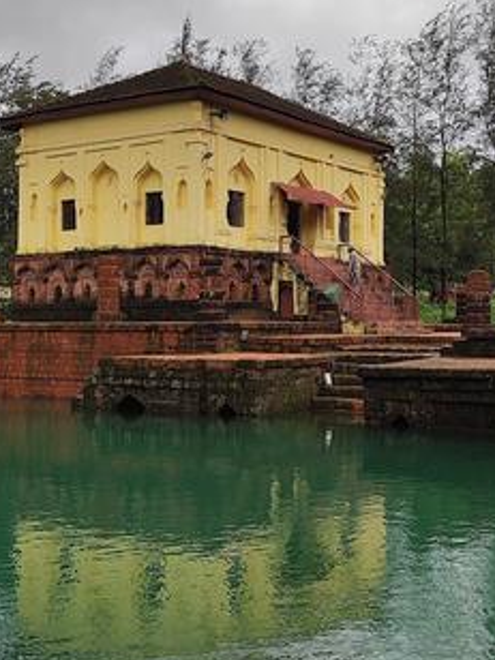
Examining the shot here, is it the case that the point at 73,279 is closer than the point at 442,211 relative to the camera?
Yes

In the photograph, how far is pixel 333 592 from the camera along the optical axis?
19.7 feet

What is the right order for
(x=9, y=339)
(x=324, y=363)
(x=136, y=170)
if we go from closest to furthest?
(x=324, y=363)
(x=9, y=339)
(x=136, y=170)

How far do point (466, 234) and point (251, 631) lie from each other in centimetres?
3158

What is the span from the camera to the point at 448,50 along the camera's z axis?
106 ft

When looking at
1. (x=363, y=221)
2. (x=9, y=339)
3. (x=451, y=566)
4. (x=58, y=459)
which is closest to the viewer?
(x=451, y=566)

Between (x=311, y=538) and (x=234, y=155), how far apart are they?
1893cm

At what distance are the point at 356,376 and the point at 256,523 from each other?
27.3 feet

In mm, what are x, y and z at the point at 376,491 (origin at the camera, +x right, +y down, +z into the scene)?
(1145, 1443, 9415)

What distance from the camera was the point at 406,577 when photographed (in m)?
6.37

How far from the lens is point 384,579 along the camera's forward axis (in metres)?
6.32

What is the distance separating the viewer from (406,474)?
1035cm

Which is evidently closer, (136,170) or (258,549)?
(258,549)

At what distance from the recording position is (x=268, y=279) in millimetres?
26433

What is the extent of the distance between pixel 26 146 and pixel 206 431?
51.5ft

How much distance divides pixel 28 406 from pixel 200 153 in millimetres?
8113

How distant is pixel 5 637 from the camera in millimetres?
5159

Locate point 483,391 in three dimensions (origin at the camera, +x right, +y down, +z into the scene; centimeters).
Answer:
(287, 74, 1287)

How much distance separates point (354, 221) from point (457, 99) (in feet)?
18.8

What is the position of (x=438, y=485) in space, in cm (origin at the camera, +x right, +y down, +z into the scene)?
(175, 143, 972)

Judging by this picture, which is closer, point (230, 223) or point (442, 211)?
point (230, 223)

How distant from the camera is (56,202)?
27.6 m

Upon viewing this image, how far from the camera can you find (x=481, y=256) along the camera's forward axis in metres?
36.2
